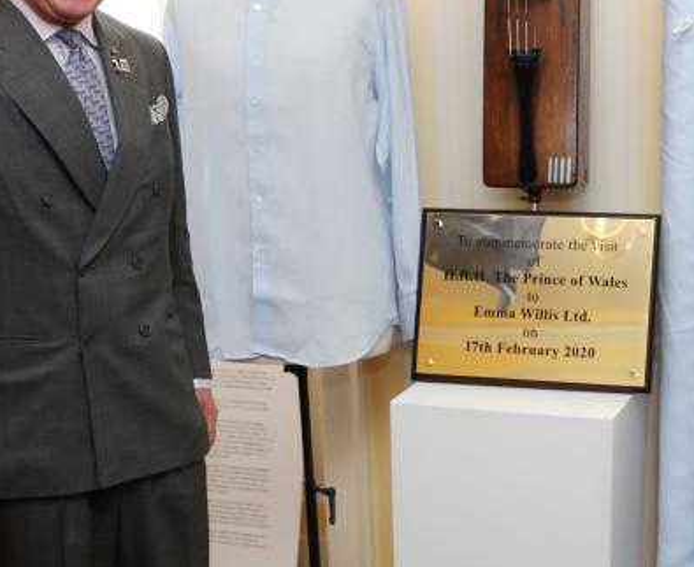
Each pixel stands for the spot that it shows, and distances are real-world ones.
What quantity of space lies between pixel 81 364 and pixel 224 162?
2.26 ft

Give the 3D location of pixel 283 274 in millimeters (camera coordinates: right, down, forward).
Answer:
(-118, -16, 2869)

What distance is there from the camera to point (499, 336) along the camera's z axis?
2.82 meters

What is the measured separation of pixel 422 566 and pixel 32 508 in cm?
75

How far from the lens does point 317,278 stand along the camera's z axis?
2.86 m

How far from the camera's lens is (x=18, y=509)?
2330mm

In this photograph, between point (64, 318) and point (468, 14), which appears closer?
point (64, 318)

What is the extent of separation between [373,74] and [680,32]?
1.83ft

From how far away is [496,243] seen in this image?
2.85 m

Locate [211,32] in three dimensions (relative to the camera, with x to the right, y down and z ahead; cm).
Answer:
(-25, -47, 288)

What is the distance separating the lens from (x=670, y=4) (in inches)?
107

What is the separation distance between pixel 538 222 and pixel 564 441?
44cm

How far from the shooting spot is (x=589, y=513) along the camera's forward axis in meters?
2.61

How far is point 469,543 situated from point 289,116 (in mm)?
836

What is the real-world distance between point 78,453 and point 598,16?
51.9 inches

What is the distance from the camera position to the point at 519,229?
2833 millimetres

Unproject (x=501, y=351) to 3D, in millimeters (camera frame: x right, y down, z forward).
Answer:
(282, 126, 2818)

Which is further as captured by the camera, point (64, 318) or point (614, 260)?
point (614, 260)

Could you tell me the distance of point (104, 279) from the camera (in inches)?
91.6

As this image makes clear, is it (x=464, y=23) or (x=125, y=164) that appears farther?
(x=464, y=23)

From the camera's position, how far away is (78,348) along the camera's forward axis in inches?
90.9
